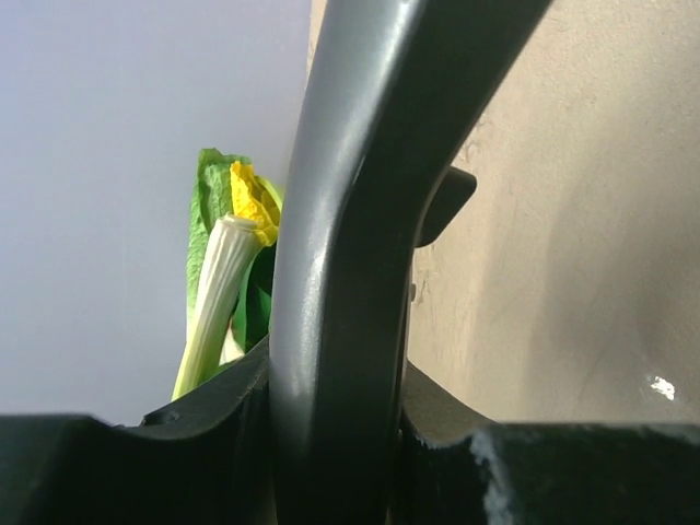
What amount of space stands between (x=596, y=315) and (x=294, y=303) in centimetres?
15.2

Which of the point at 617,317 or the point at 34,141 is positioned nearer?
the point at 617,317

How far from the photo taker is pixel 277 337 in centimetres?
7.7

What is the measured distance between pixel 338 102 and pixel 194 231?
1.586ft

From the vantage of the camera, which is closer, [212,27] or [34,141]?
[34,141]

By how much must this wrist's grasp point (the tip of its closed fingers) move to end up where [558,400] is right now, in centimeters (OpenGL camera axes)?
(10.0, -3.7, -4.5)

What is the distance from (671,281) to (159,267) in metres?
0.573

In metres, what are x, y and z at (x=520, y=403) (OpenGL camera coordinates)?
(0.083, -0.070, -0.215)

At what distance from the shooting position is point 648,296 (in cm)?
15.7

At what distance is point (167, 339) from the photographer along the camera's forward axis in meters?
0.603

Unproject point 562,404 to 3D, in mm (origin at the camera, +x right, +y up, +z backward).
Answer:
(93, -63, -192)

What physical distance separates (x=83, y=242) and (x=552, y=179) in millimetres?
553

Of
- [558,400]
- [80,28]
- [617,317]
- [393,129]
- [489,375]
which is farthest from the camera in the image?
[80,28]

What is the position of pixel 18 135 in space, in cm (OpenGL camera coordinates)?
(-39.1, 15.1, -48.6)

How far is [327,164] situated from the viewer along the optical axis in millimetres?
64

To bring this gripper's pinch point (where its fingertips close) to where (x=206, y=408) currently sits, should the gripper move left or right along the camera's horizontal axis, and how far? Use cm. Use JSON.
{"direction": "left", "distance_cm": 2.0}

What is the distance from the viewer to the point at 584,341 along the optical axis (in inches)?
7.15

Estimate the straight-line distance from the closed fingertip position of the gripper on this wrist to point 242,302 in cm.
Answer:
24.6

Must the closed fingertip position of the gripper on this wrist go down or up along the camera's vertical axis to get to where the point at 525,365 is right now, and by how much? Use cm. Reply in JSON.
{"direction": "down", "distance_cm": 2.6}

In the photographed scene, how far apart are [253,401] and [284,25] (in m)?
0.611

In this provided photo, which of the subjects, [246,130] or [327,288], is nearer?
[327,288]

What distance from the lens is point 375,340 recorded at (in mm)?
70

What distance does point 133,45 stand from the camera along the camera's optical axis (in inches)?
20.17

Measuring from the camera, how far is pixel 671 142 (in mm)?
150

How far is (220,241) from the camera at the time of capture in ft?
1.288

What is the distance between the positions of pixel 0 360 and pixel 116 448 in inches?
25.82

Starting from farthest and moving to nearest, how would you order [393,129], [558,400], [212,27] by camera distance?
[212,27]
[558,400]
[393,129]
